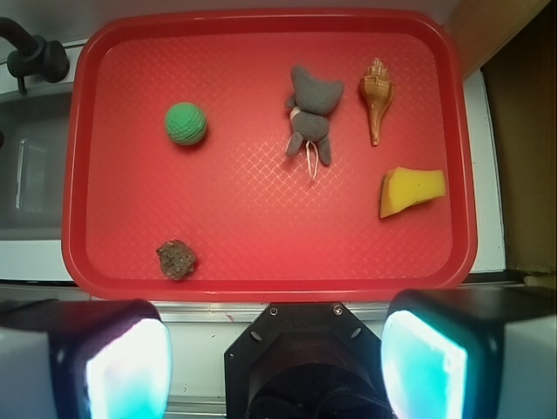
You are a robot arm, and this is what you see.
point [57, 85] vs the green ball at pixel [186, 124] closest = The green ball at pixel [186, 124].
lens-to-seashell at pixel [377, 96] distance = 29.2 centimeters.
measured depth of the grey toy mouse at pixel [310, 114] = 28.4 centimeters.
the grey-brown rock at pixel [178, 260] depth estimate = 27.9 centimeters.
spatial distance the red tray at pixel [262, 288] to the grey toy mouse at pixel [310, 114] = 17.8 centimeters.
camera depth of the yellow sponge wedge at pixel [410, 190] = 28.1 centimeters.
camera range to the red tray at pixel [262, 288] = 28.2 centimeters.
camera depth of point [440, 123] = 30.8 centimeters.
